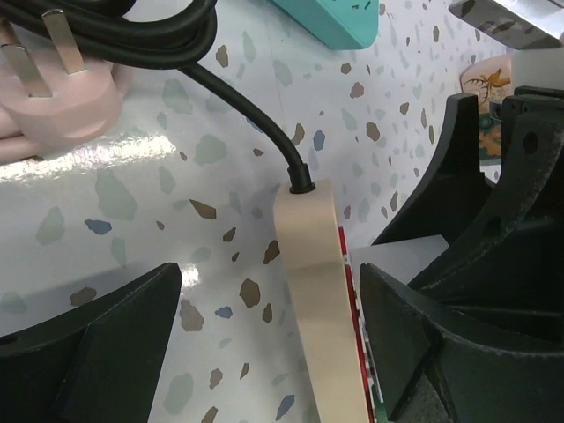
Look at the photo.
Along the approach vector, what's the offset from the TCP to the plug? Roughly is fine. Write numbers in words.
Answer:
One inch
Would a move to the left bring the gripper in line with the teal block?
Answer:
No
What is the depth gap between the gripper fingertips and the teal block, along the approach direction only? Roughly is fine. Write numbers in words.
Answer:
Six inches
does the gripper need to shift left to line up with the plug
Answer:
Yes
